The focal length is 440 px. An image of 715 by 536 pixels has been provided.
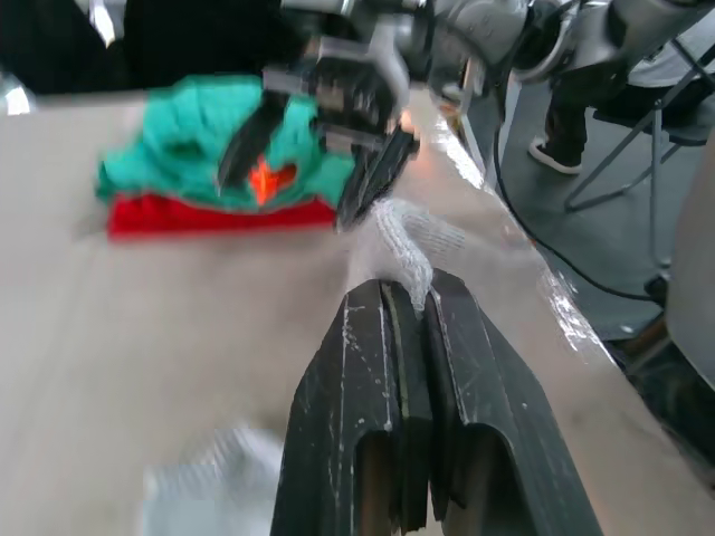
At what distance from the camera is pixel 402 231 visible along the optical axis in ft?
0.299

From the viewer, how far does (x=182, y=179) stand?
390 mm

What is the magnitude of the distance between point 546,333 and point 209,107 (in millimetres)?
351

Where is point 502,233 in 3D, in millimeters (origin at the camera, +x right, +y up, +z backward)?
(135, 30, -411)

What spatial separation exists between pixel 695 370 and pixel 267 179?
335 millimetres

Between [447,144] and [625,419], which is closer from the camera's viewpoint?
[625,419]

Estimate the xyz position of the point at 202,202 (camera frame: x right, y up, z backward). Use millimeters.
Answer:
(-139, 57, -393)

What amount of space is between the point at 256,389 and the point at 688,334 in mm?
269

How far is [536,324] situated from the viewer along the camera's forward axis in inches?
13.02

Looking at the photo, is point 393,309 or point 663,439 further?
point 663,439

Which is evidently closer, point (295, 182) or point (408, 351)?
point (408, 351)

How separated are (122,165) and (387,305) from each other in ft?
1.312

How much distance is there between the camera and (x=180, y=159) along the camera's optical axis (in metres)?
0.396

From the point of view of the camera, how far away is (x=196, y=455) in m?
0.247

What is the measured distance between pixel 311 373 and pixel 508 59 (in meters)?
0.331

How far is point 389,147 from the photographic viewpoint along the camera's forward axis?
26.4 cm

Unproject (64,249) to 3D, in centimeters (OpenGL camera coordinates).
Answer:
(-25.7, 1.5, -38.2)

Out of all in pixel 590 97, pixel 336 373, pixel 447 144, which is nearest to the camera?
pixel 336 373

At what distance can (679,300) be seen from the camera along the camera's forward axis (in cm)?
27.0

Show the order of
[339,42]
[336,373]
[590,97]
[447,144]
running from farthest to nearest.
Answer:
[447,144] > [590,97] > [339,42] > [336,373]

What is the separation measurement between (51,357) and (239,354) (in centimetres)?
12.8

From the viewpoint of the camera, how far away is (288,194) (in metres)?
0.387

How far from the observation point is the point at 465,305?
7.2cm
